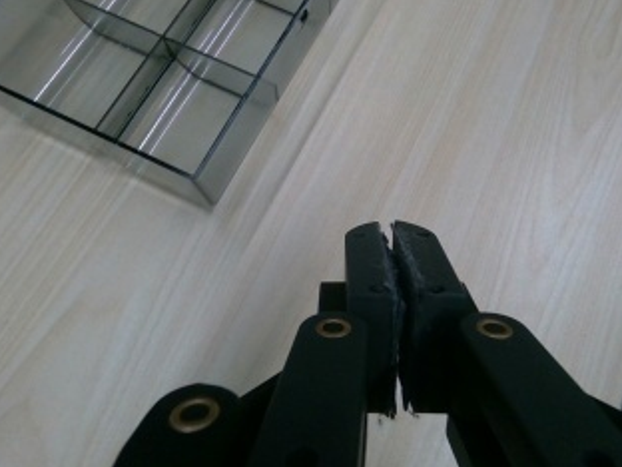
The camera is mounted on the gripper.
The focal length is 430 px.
The extra depth of the point at (417, 82) over the point at (413, 252) is 139 millimetres.
Measured point to point, the point at (204, 124) and the point at (467, 38) are 154 millimetres apart.
As far as I can tell, the point at (276, 102) is 220 millimetres from the camera.
Relative to the camera, the point at (491, 220) sits at a depth of 207 millimetres.
The range from the camera to the point at (290, 14) is 244 millimetres.
The depth at the point at (467, 38) is 238 millimetres.
The distance from the camera to the point at (204, 124) is 227 millimetres.
